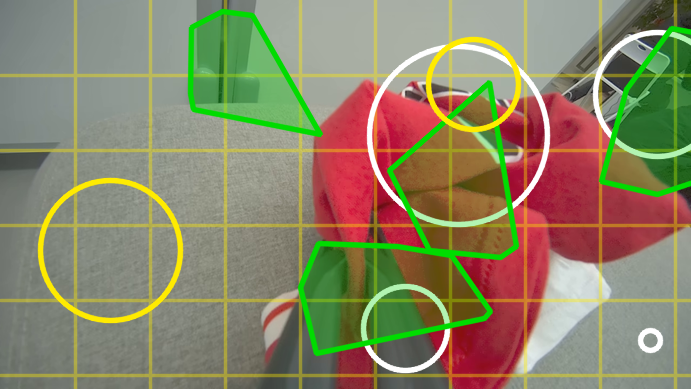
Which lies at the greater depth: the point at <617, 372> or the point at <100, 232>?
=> point at <617, 372>
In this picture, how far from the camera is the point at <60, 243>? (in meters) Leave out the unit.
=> 0.136
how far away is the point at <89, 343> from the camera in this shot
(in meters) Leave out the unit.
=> 0.110
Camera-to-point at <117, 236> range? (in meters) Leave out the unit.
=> 0.138
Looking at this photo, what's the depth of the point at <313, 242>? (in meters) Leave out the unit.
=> 0.159
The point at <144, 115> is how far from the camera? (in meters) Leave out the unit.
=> 0.207
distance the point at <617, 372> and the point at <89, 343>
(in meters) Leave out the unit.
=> 0.321
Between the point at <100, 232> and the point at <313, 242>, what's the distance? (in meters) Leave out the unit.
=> 0.116
